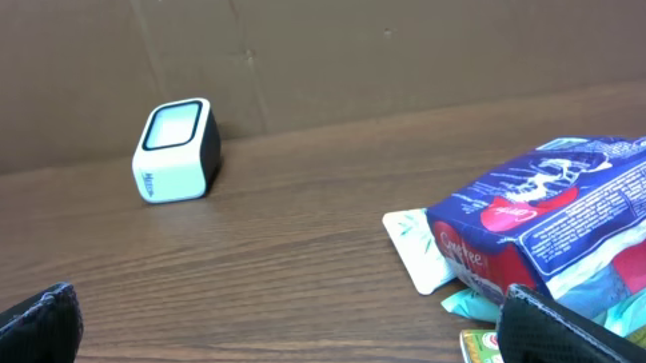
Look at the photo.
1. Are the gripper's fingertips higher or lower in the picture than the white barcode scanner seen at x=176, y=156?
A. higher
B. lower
B.
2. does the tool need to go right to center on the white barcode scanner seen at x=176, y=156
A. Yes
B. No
B.
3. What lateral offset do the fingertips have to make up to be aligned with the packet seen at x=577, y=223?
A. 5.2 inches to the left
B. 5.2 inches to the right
B.
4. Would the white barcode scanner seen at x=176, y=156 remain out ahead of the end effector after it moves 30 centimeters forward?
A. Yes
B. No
A.
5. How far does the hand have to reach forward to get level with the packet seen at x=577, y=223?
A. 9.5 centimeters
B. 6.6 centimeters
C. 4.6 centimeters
A.
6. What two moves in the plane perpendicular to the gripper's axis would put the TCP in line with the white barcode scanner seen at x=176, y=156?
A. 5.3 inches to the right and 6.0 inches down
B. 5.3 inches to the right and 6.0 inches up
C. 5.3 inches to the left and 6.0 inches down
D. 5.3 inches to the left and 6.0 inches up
C.
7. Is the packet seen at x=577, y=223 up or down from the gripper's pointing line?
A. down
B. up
A.
